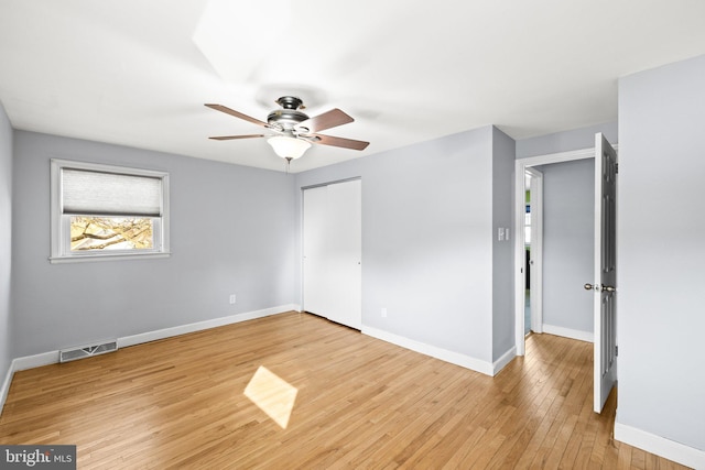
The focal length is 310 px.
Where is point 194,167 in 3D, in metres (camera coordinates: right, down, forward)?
(-2.18, -0.93, 4.29)

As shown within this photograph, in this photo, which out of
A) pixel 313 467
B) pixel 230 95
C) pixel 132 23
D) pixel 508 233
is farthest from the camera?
pixel 508 233

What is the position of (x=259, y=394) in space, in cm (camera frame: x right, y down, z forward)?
(-79, 136, 266)

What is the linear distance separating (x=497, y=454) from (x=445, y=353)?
1.39 meters

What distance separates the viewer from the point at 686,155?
1872 mm

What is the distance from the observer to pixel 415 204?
3.63 m

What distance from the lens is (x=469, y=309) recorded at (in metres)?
3.17

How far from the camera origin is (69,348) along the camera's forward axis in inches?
133

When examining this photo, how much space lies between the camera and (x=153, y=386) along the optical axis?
2785 millimetres

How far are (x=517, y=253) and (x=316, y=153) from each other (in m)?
2.69

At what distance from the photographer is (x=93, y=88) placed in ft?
7.32

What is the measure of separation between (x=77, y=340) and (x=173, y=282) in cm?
109

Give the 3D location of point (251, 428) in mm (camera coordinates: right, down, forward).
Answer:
(-712, 1369, 2197)

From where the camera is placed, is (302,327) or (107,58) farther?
(302,327)

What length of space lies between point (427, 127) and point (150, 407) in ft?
11.2

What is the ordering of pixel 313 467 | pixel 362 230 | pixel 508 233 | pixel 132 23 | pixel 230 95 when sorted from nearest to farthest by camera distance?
pixel 132 23 → pixel 313 467 → pixel 230 95 → pixel 508 233 → pixel 362 230

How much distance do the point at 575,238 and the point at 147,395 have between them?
4.98m

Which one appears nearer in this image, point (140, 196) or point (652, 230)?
point (652, 230)

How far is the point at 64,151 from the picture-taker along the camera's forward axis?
334cm

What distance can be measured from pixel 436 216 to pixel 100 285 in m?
3.90

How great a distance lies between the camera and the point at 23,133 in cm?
315

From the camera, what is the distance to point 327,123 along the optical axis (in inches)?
82.8

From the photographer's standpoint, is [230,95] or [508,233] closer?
[230,95]
